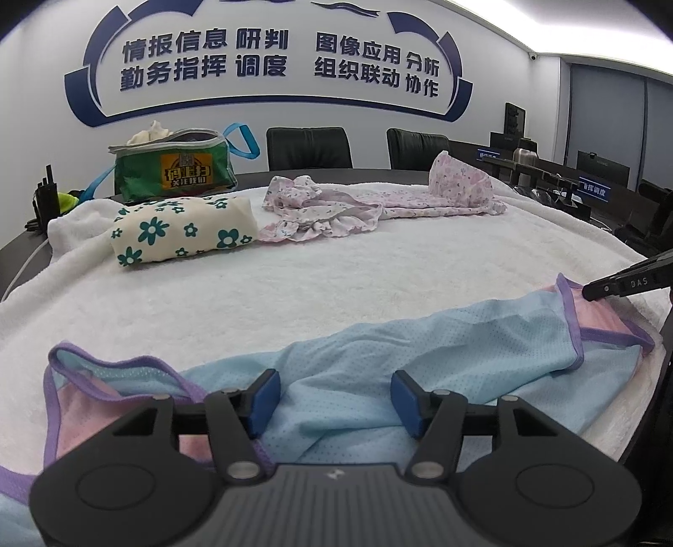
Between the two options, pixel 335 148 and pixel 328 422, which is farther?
pixel 335 148

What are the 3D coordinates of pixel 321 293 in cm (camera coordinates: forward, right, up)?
(25.9, -1.2, 0.9)

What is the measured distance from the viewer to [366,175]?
0.922m

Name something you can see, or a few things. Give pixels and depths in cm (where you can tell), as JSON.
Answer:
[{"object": "blue garment", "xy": [442, 349], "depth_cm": 17.0}, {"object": "white towel", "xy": [336, 286], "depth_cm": 27.0}, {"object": "unfolded pink garment", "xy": [378, 202]}]

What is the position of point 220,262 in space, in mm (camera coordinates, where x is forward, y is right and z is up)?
(305, -120, 43)

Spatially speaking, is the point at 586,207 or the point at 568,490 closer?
the point at 568,490

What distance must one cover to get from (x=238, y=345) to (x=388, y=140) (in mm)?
1780

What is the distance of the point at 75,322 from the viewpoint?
201 mm

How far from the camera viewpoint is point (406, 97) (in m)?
2.516

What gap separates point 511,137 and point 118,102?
3554 mm

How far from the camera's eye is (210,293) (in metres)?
0.252

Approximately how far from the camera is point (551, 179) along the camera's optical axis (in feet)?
2.528

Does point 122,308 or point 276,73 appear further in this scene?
point 276,73

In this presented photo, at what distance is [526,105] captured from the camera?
2.996m

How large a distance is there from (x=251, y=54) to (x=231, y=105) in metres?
0.483

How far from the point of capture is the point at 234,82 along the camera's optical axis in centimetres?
192.2

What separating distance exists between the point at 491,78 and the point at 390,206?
375.4cm

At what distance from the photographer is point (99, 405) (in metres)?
0.120
